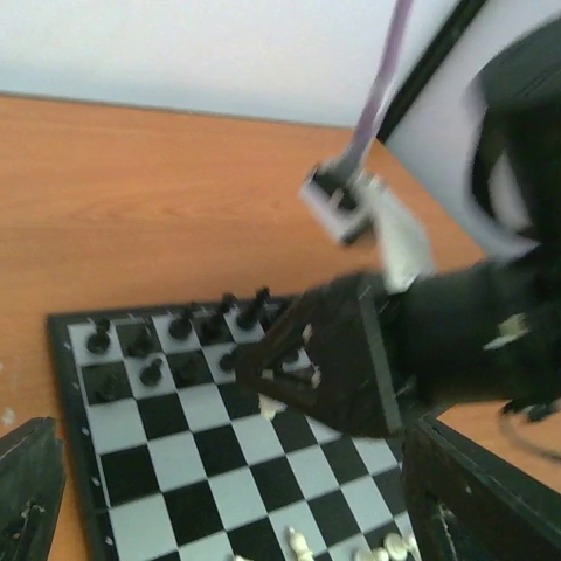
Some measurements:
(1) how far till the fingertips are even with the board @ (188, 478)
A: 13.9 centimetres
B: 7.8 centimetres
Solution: A
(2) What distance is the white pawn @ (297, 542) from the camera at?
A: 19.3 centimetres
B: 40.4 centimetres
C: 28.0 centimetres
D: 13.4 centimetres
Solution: C
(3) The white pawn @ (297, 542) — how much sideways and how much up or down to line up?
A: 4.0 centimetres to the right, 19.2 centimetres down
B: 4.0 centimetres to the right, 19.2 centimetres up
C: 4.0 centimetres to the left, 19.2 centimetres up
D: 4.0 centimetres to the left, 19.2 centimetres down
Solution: A
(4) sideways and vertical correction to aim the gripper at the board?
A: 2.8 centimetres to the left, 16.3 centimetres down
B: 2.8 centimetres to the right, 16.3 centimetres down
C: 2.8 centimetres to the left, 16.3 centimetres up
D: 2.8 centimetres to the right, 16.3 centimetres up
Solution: A
